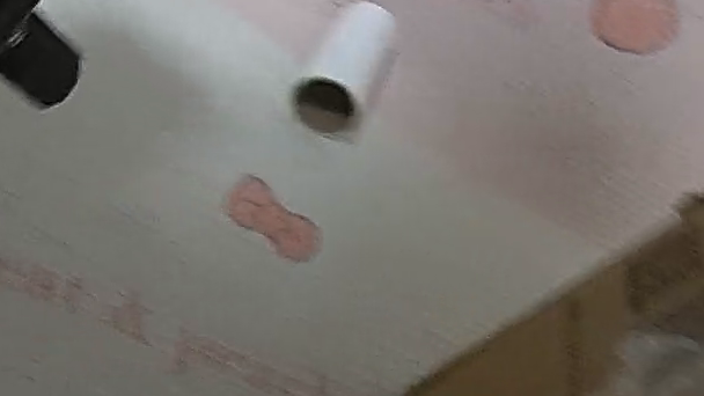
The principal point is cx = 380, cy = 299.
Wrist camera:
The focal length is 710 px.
Roughly where is the white roll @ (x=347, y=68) relative to the camera, in cm? Use x right, y down, z forward for the axes and give x, y, z.
(-2.0, -15.1, 45.0)
